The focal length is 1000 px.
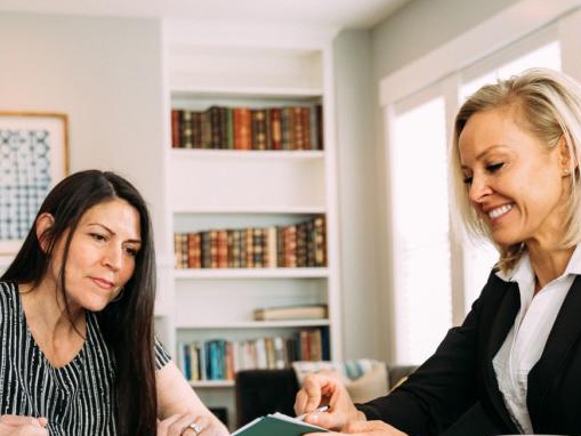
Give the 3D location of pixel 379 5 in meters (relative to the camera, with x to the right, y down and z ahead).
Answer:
(0.46, -1.11, 5.49)

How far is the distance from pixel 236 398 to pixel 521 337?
349 centimetres

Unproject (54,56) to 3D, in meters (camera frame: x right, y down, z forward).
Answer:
(-1.26, -0.86, 5.32)

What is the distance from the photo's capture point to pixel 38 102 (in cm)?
527

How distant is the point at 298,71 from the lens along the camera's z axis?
238 inches

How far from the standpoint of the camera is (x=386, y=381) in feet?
16.2

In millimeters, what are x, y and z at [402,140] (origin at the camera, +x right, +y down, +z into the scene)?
(602, -415, 5645)

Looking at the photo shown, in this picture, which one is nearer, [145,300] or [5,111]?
[145,300]

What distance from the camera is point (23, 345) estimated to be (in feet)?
6.53

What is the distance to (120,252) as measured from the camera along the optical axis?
215cm

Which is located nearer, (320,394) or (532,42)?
(320,394)

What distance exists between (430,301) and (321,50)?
1.59 metres

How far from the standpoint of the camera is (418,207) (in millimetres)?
5444

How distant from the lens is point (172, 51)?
576 cm

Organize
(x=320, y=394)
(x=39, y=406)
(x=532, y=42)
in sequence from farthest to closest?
(x=532, y=42), (x=39, y=406), (x=320, y=394)

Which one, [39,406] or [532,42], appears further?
[532,42]

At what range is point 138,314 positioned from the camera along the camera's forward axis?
215 cm

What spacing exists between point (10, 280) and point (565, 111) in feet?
3.93

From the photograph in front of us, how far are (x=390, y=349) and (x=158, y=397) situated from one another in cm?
361

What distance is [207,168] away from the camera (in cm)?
579

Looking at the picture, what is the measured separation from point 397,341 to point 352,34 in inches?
70.9

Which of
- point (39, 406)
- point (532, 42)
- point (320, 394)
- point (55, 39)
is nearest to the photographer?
point (320, 394)

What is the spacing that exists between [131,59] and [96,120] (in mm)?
383
